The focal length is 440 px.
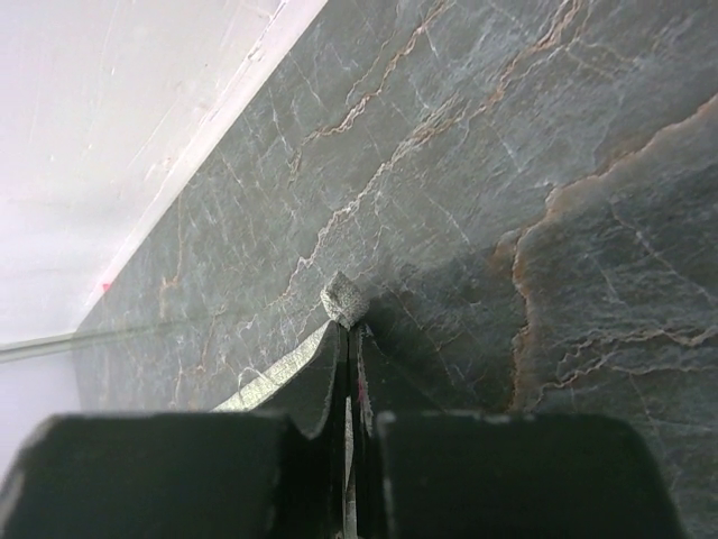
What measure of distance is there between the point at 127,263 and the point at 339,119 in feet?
1.08

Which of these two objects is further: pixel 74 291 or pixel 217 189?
pixel 74 291

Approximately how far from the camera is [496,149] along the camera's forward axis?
109mm

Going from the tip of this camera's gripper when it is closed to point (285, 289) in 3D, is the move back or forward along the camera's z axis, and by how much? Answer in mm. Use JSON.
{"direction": "forward", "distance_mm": 43}

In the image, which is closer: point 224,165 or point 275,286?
point 275,286

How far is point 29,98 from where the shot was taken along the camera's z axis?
189mm

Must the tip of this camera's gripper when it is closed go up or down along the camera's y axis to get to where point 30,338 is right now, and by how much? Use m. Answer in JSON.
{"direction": "down", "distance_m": 0.099}

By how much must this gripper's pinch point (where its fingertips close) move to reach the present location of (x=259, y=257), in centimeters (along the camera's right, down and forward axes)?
(-4.4, -2.7, 5.8)

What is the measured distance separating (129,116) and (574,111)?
20.7 centimetres

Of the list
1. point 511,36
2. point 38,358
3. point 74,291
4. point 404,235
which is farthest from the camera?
point 38,358

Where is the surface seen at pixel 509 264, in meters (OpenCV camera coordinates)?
(0.038, -0.002, 0.109)

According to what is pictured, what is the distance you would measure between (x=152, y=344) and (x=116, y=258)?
0.389 feet

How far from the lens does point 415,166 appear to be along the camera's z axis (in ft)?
0.42

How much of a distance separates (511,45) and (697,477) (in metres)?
0.10

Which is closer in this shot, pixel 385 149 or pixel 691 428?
pixel 691 428

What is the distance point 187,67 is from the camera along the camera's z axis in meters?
0.19

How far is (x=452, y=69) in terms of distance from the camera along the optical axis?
4.57 inches

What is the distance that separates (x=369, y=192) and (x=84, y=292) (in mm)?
532

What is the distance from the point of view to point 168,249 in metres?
0.31

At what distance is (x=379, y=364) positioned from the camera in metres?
0.10

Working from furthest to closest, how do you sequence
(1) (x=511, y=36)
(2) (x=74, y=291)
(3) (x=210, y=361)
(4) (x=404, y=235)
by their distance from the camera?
(2) (x=74, y=291) → (3) (x=210, y=361) → (4) (x=404, y=235) → (1) (x=511, y=36)

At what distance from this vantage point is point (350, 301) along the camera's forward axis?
0.466 feet

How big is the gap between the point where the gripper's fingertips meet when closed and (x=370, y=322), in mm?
7

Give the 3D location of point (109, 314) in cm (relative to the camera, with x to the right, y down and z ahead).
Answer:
(-28.0, 5.0, 49.2)

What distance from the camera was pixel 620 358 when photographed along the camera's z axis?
0.300ft

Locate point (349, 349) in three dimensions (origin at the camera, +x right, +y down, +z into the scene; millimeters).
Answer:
(-2, 21, 117)

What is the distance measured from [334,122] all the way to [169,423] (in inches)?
5.41
